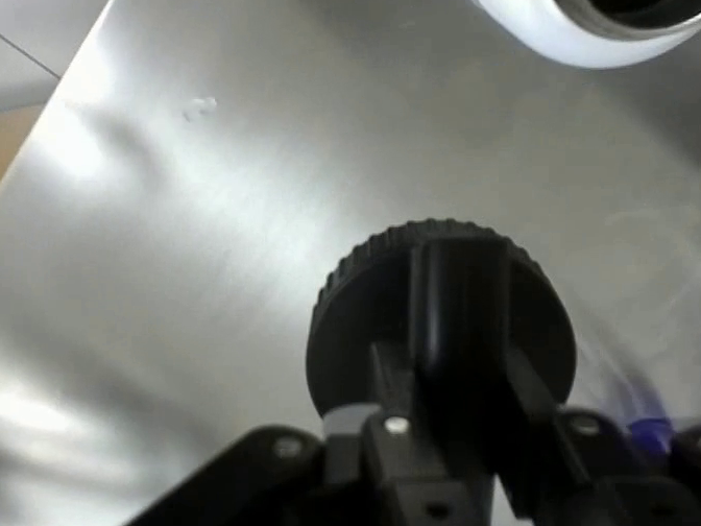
For the black screw lid at column 351, row 334 and the stainless-steel tabletop at column 216, row 278, whose distance to the camera is larger?

The stainless-steel tabletop

Determine the distance from the black screw lid at column 351, row 334 to the stainless-steel tabletop at column 216, row 278.

36.4 centimeters

Answer this for the image: the spot at pixel column 134, row 61 closer to the camera than the spot at pixel column 173, row 367?

Yes

How big is the depth gap between the spot at pixel column 150, row 352 and the spot at pixel column 341, row 53?

9.3 centimeters

